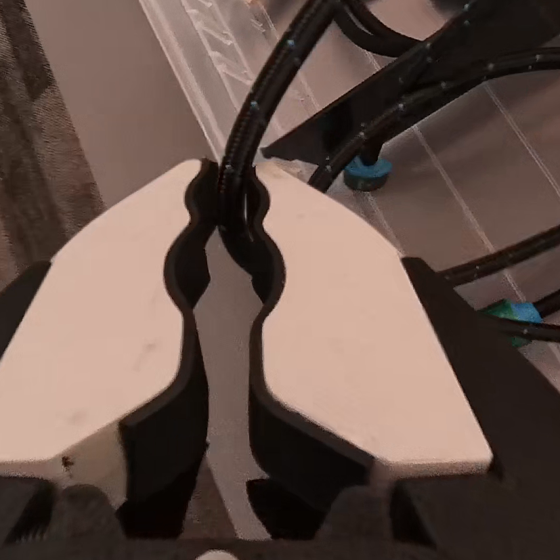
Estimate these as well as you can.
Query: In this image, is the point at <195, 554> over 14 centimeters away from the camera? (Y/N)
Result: N
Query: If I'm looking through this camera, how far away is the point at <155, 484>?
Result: 7.7 centimeters
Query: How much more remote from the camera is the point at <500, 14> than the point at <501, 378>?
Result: 11.1 centimeters
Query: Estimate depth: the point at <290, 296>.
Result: 8.9 centimeters
